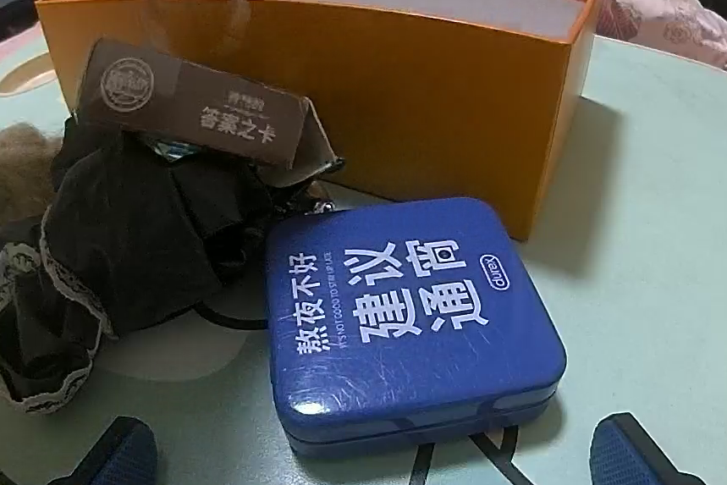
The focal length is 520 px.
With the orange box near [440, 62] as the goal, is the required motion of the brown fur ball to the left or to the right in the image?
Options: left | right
right

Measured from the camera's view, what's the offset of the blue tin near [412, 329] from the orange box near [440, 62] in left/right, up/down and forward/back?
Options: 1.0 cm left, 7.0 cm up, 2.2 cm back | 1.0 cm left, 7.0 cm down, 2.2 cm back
1.0 cm left, 7.0 cm down, 2.2 cm back

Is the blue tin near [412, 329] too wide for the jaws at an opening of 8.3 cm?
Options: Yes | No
No

